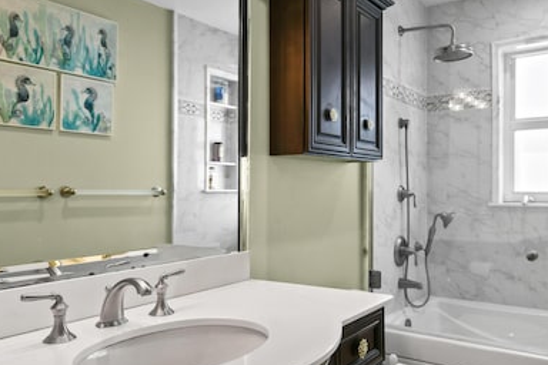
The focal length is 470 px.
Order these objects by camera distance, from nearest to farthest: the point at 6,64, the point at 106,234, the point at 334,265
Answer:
the point at 6,64 → the point at 106,234 → the point at 334,265

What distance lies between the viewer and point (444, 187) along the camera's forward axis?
2.63 m

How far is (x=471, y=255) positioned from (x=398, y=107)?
3.06ft

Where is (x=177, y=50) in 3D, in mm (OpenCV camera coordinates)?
(-300, -415, 1547)

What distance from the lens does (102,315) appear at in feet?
3.76

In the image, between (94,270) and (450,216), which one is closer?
(94,270)

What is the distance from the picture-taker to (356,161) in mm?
2351

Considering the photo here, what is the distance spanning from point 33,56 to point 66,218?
40cm

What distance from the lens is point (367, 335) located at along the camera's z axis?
1335mm

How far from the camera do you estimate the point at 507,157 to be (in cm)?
280

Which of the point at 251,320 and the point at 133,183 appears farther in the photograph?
the point at 133,183

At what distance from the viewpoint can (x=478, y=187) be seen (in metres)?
2.57

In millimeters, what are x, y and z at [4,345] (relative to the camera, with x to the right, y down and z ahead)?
(-561, 345, 1019)

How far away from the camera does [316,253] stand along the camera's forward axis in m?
2.21

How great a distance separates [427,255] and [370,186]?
20.5 inches

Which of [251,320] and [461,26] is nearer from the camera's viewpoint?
[251,320]

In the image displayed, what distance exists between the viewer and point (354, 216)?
2515mm

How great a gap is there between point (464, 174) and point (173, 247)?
1774 mm

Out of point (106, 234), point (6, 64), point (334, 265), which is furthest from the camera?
point (334, 265)

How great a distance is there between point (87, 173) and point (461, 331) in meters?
2.00

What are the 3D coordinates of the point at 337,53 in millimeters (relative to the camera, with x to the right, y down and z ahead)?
(266, -528, 1953)

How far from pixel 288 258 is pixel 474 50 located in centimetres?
159

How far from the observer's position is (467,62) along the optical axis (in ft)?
8.38
